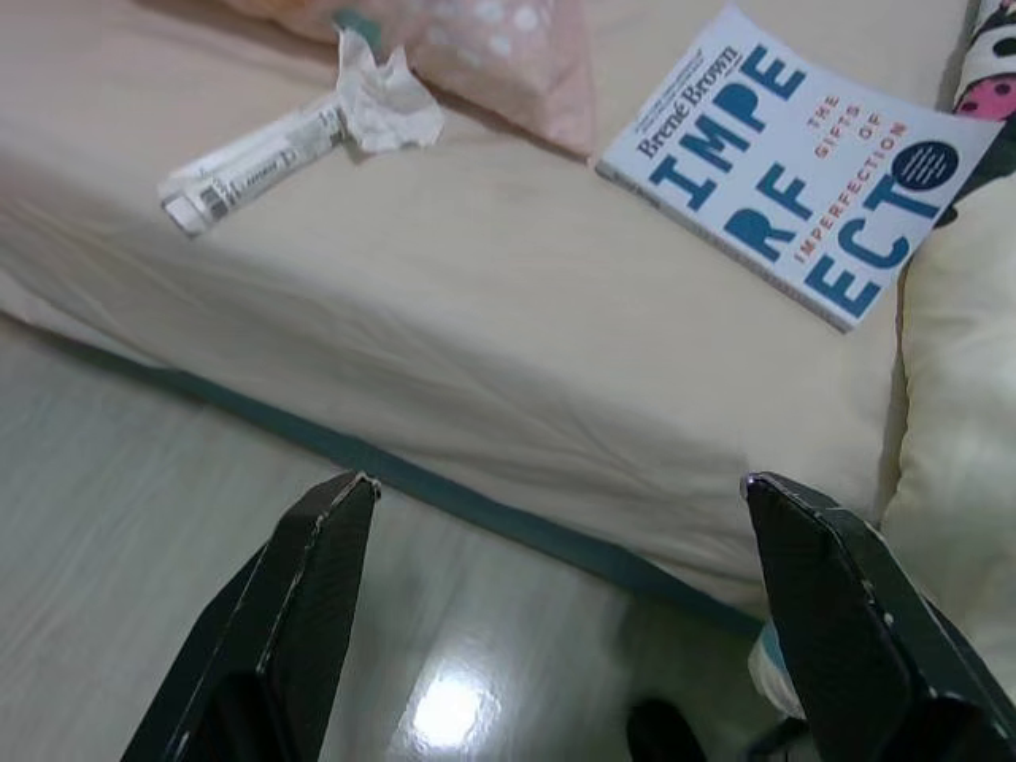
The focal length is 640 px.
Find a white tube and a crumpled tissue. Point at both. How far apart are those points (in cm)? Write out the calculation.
White tube: at (251, 154), depth ≈ 40.2 cm
Crumpled tissue: at (384, 103), depth ≈ 42.7 cm
Offset in the image plane ≈ 9.0 cm
Depth offset = 42.7 − 40.2 = 2.5 cm
Straight-line distance = √(offset in the image plane² + depth offset²) = √(9.0² + 2.5²) = 9.3 cm
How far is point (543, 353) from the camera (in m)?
0.39
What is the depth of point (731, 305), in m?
0.41
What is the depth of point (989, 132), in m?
0.40
